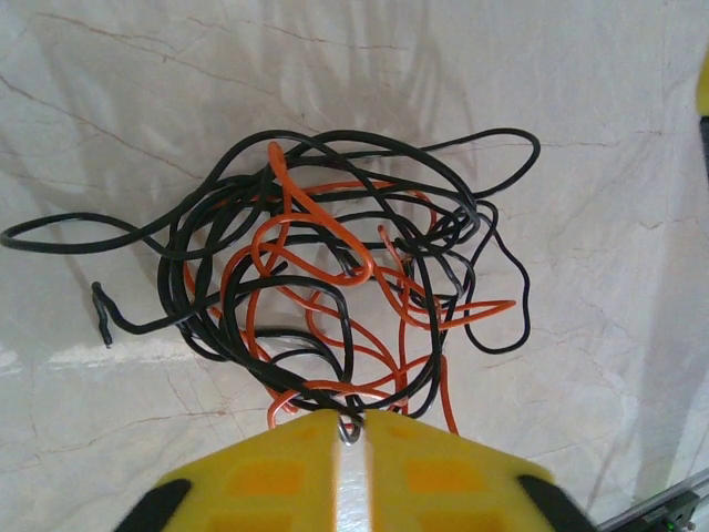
The camera is separated from the surface at (147, 106) by 9.8 centimeters.
Measured in 3D, the distance from the surface at (147, 106) to the surface at (368, 316) is 9.2 centimeters.
The estimated depth of the surface at (152, 272) from the camera is 10.9 centimeters.
In the real scene, the surface at (624, 160) and the surface at (634, 104) are separated by 2.5 centimeters, point to point.
The camera depth at the surface at (468, 355) is 18.7 centimeters.
Between the surface at (368, 316) and the surface at (624, 160), the nearer to the camera turns out to be the surface at (368, 316).
The straight-line distance between the surface at (152, 272) and the surface at (308, 421) is 5.7 centimeters.
